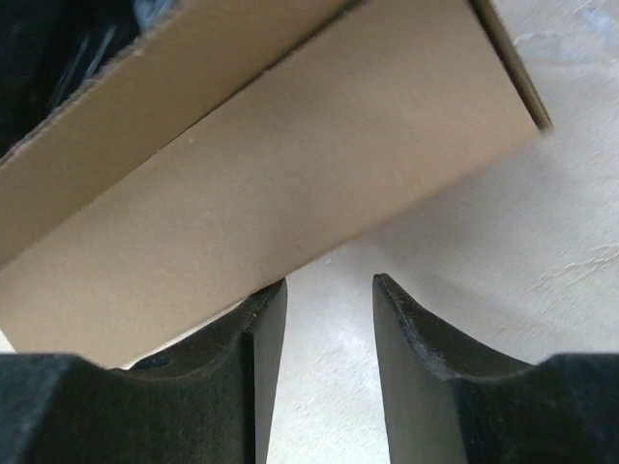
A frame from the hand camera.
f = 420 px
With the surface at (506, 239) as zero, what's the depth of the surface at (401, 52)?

about -7.5 cm

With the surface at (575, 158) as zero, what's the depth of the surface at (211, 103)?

about -4.9 cm

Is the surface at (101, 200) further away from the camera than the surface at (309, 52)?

yes

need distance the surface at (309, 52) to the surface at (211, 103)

about 3.2 cm

